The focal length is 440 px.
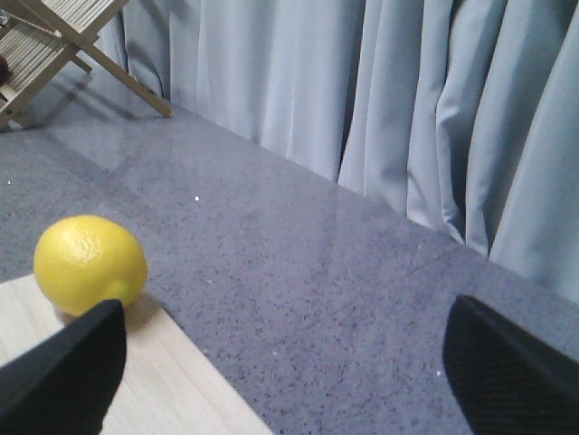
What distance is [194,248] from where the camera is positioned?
44.0 cm

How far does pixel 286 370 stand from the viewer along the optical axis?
308mm

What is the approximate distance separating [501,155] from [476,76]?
8.0cm

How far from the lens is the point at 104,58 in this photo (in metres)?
0.728

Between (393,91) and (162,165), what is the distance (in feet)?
1.088

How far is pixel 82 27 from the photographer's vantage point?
2.414 feet

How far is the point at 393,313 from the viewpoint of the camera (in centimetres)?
37.7

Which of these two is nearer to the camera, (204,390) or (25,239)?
(204,390)

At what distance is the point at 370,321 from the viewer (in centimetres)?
36.6

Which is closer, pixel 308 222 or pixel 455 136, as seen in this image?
pixel 455 136

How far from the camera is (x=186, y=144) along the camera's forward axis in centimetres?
71.6

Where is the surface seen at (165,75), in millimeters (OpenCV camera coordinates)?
(-274, -283, 956)

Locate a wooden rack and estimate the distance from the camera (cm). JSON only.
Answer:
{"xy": [54, 46], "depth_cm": 74.0}

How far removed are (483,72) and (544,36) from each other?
57 mm

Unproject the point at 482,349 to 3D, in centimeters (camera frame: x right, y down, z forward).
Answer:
(4.3, 3.2, 10.0)

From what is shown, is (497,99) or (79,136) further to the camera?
(79,136)

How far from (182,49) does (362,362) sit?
0.727 metres

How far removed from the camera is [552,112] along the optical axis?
0.391 meters
